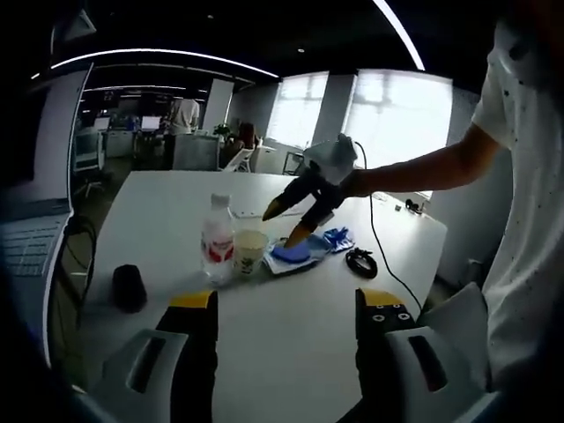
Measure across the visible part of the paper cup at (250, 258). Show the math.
Actual size: about 9.3 cm
Edges: (249, 275), (252, 230)
Size in the image = sqrt((252 - 249)^2 + (275 - 230)^2) = 45 px
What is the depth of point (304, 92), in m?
3.51
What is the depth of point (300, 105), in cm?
363.5
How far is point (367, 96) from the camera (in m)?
2.45
